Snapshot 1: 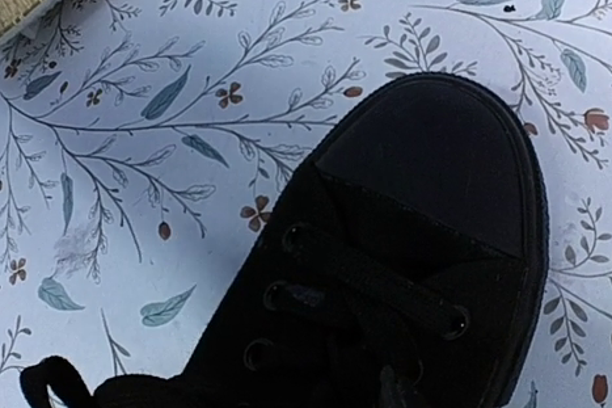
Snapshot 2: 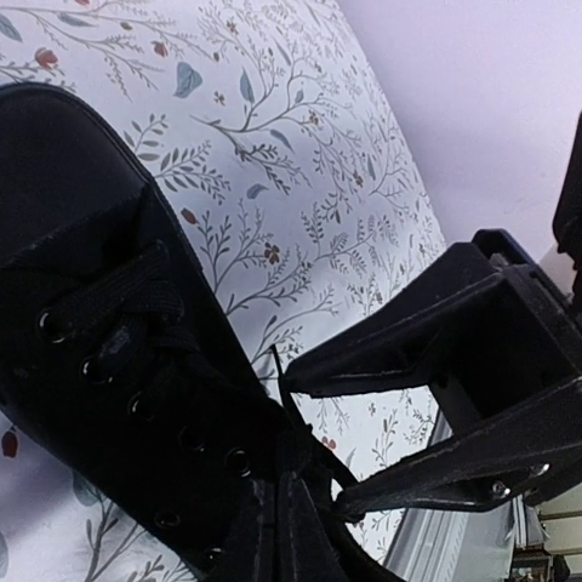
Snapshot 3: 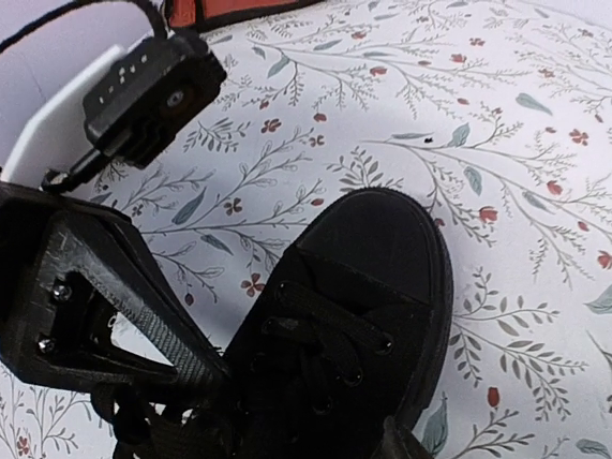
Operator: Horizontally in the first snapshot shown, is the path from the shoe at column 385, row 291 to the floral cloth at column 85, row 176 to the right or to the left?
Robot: Left.
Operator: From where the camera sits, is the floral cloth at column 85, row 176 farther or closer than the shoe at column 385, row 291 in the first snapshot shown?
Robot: Farther.
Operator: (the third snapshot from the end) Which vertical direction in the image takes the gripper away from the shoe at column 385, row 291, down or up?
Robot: Down.
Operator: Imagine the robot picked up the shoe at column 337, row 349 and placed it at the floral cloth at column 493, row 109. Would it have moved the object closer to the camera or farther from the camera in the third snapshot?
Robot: Farther.
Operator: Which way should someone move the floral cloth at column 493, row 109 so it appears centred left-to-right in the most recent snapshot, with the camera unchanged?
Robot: Left.
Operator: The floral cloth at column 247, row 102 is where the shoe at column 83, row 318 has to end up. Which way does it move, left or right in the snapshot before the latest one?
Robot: Right.
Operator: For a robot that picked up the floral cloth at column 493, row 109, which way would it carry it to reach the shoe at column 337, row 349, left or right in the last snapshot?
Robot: Left.
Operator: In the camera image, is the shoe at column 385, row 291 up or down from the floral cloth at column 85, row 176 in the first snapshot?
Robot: Down.
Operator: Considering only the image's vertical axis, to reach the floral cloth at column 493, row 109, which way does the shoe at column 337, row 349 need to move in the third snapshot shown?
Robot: Up.
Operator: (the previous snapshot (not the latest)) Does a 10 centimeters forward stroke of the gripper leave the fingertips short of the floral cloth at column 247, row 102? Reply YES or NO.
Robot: YES.
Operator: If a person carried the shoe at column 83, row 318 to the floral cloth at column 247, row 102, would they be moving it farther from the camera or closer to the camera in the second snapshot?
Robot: Farther.
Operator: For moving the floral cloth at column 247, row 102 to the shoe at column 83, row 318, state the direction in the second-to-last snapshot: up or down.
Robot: Down.
